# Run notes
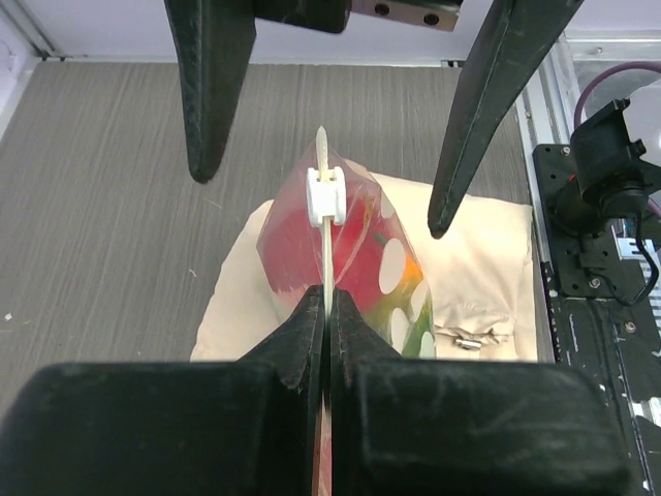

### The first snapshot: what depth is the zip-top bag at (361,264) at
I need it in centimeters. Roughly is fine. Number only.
20

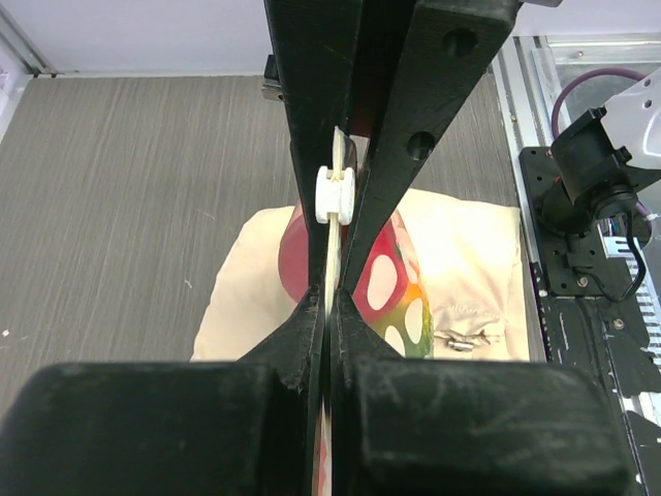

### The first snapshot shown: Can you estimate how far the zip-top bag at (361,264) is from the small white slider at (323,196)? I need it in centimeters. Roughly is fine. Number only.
9

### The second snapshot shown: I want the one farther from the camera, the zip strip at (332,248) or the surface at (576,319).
surface at (576,319)

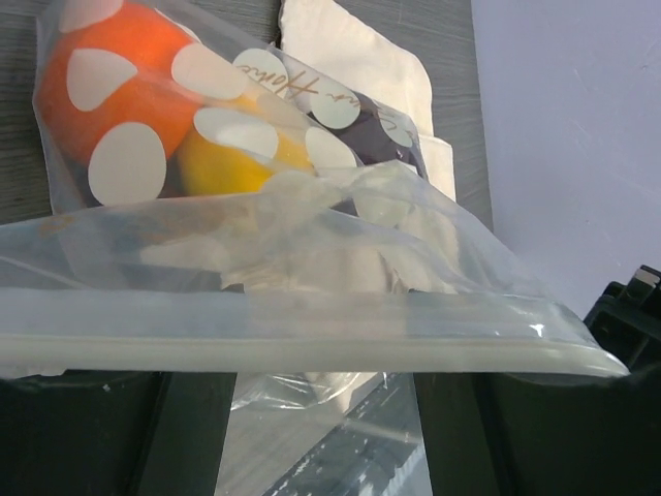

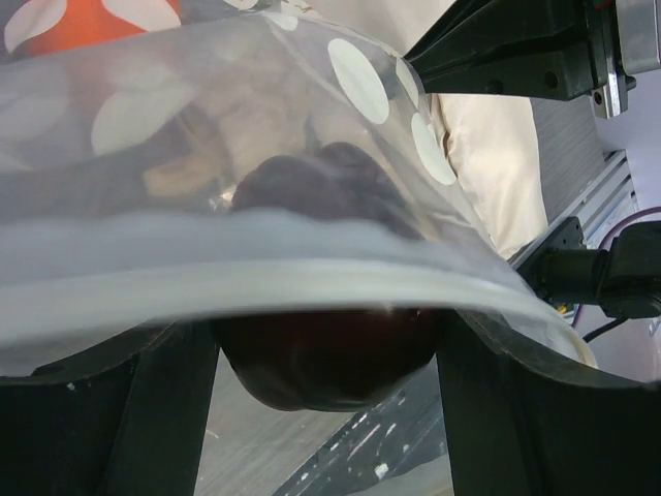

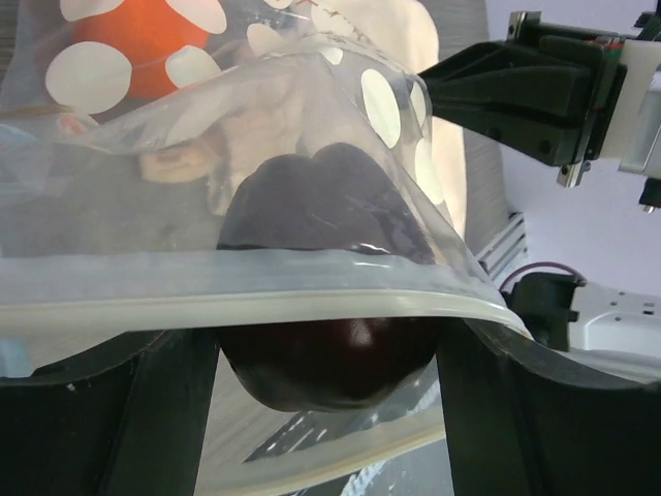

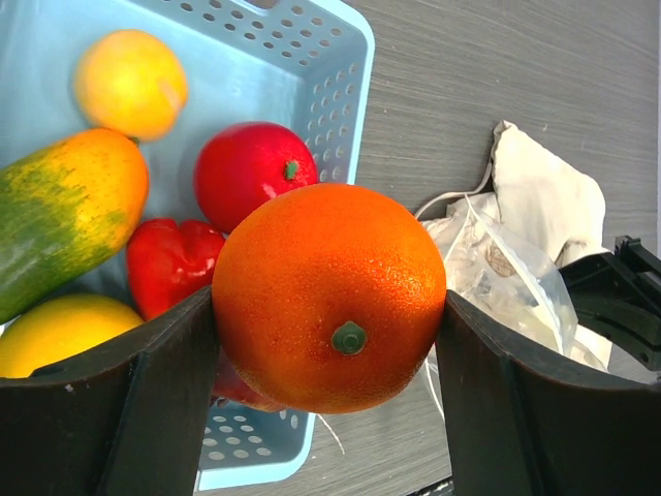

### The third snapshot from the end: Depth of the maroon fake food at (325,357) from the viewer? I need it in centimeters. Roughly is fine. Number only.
10

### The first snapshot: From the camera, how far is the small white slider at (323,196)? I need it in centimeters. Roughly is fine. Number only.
11

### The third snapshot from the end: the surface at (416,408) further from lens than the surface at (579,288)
no

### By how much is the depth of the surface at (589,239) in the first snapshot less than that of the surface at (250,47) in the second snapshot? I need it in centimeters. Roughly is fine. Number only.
18

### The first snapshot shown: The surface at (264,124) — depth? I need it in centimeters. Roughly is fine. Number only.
55

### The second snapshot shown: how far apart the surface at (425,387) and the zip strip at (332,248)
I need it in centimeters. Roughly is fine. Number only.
9

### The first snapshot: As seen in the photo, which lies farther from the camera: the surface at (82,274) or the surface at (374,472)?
surface at (82,274)

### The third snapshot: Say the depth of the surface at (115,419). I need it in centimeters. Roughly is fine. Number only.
6

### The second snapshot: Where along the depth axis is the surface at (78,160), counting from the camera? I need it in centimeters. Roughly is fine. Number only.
55

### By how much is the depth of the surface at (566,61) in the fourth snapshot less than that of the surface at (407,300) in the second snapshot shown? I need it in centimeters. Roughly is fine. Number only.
6

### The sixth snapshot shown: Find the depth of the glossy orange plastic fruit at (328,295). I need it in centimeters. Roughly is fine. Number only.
11

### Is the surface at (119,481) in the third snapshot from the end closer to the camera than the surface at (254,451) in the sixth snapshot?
yes

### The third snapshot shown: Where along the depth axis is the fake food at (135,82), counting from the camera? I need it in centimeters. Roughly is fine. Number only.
17

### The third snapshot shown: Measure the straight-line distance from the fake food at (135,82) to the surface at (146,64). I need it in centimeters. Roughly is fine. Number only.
1

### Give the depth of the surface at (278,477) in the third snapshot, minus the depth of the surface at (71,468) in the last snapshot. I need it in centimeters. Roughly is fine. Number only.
25

